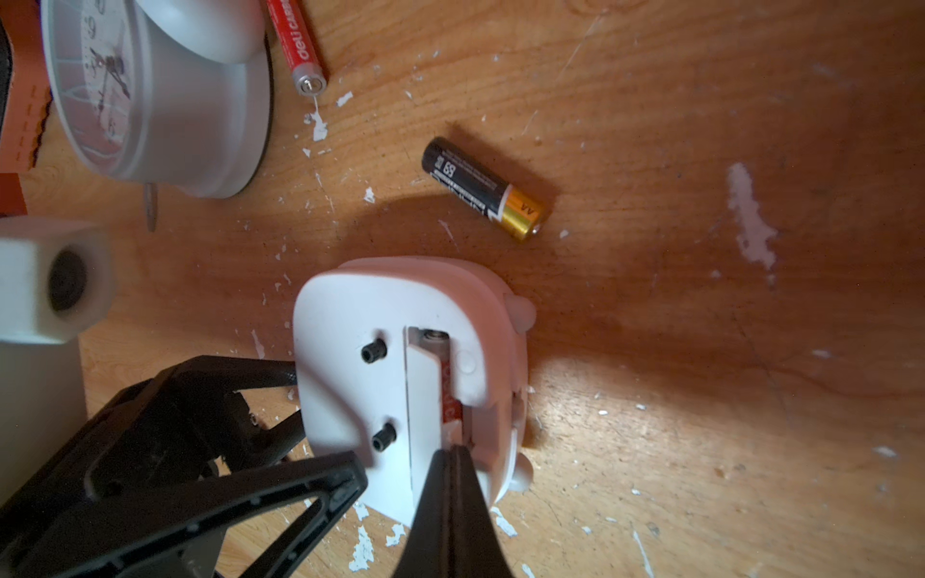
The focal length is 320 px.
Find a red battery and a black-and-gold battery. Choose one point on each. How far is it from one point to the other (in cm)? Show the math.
Red battery: pixel (287, 19), depth ≈ 14.4 cm
Black-and-gold battery: pixel (477, 185), depth ≈ 11.2 cm
Difference in the image plane ≈ 11.3 cm
Depth difference = 14.4 − 11.2 = 3.2 cm
Straight-line distance = √(difference in the image plane² + depth difference²) = √(11.3² + 3.2²) = 11.7 cm
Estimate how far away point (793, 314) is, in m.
0.089
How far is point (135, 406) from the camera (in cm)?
13.1
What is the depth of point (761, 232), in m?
0.090
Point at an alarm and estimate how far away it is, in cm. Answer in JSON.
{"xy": [159, 71], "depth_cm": 13.4}
